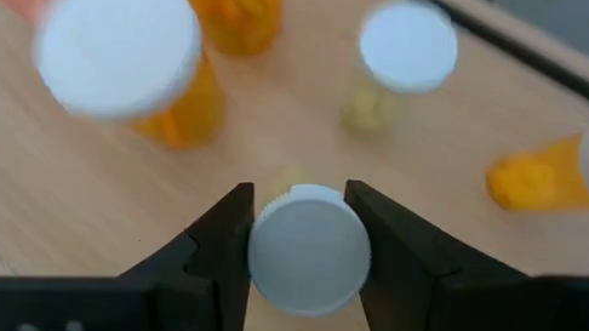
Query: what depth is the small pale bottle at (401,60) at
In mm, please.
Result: 106mm
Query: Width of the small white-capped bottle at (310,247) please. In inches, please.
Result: 1.1in
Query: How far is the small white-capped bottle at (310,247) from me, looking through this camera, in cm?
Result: 8.7cm
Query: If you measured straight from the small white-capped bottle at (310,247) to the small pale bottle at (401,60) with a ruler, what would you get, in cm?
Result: 5.6cm
